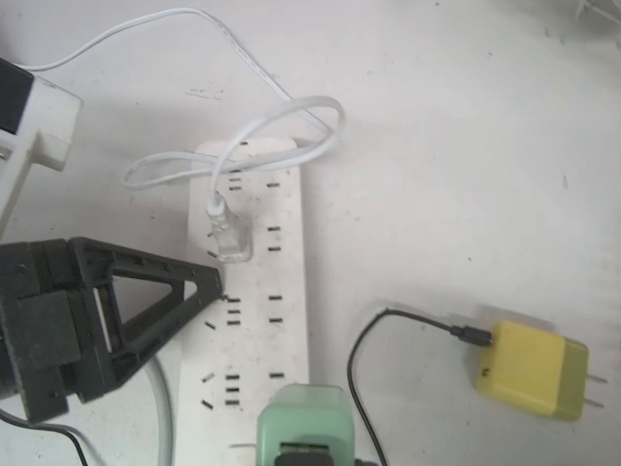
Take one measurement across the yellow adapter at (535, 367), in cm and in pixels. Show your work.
Physical span ≈ 4.2 cm
Endpoints: (522, 410), (546, 332)
Span in pixels = √((546 - 522)² + (410 - 332)²) = 82 px
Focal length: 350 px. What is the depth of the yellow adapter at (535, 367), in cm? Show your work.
Distance from the camera = focal length · physical span / span in pixels = 350 · 4.2 / 82 = 17.9 cm
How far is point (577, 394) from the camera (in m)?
0.18
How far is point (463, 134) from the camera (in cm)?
25.7
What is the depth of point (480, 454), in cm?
19.9
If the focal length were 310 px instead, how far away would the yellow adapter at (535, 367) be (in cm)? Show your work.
Distance from the camera = focal length · physical span / span in pixels = 310 · 4.2 / 82 = 15.9 cm
